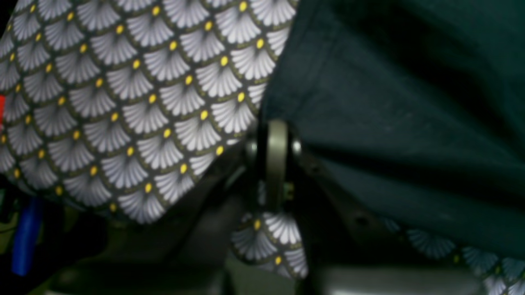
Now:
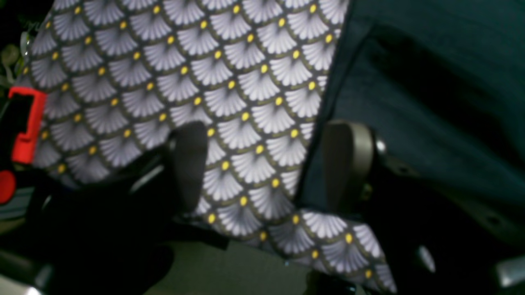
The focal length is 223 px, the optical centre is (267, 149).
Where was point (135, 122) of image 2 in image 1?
[84, 122]
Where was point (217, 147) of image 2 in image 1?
[174, 149]
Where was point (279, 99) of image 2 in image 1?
[242, 95]
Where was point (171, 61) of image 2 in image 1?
[121, 54]
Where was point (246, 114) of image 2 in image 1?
[205, 113]
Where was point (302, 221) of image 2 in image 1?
[264, 227]
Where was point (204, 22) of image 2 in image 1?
[156, 8]
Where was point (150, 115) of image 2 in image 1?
[101, 114]
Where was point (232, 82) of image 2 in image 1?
[189, 76]
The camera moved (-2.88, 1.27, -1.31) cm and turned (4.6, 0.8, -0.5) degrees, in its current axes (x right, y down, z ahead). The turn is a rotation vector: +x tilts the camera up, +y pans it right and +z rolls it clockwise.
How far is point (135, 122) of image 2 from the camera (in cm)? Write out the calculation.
Match in image 1: (84, 122)
Lens distortion: small
With the camera's turn undone = (84, 122) rotated by (-4.6, -0.8, 0.5) degrees = (80, 138)
Shift in x = 80 − 135 = -55 px
Pixels from centre = 80 − 267 = -187 px
Depth = (focal length × move right − pixels from centre × move ahead) / shift = (223 × (-2.88) − (-187) × (-1.31)) / (-55) = (-642.24 − 244.97) / (-55) = -887.21 / (-55) = 16.1 cm
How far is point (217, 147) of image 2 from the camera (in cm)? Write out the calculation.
Match in image 1: (174, 149)
Lens distortion: small
With the camera's turn undone = (174, 149) rotated by (-4.6, -0.8, 0.5) degrees = (170, 166)
Shift in x = 170 − 217 = -47 px
Pixels from centre = 170 − 267 = -97 px
Depth = (focal length × move right − pixels from centre × move ahead) / shift = (223 × (-2.88) − (-97) × (-1.31)) / (-47) = (-642.24 − 127.07) / (-47) = -769.31 / (-47) = 16.4 cm
